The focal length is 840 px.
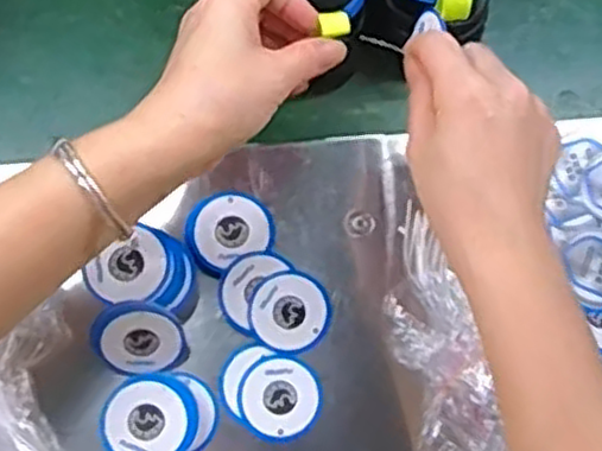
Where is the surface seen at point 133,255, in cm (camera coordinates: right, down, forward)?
(-9.5, 1.7, 47.6)

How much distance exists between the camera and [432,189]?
411 mm

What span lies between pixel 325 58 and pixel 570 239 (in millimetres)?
201

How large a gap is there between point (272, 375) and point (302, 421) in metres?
0.03

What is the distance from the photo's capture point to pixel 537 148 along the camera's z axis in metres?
0.41

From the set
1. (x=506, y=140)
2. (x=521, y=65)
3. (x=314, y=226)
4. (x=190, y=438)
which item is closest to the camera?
(x=506, y=140)

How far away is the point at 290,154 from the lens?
523 mm

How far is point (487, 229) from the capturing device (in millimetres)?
396

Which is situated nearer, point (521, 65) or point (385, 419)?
point (385, 419)

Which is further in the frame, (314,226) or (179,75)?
(314,226)

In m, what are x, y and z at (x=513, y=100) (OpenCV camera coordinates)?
(0.102, -0.060, 0.399)

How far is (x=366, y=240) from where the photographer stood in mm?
521

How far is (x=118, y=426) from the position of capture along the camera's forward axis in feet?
1.53

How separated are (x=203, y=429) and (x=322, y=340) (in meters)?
0.09

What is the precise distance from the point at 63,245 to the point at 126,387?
0.365 feet

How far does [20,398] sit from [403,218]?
0.25m

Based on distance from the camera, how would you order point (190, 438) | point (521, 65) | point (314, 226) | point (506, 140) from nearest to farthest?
1. point (506, 140)
2. point (190, 438)
3. point (314, 226)
4. point (521, 65)

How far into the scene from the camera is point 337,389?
510mm

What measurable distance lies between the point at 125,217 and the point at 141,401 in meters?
0.12

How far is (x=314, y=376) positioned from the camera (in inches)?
19.66

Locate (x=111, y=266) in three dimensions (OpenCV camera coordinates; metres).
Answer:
(-0.107, 0.023, 0.475)

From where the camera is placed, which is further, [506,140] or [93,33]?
[93,33]

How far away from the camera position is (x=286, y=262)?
50.3 centimetres
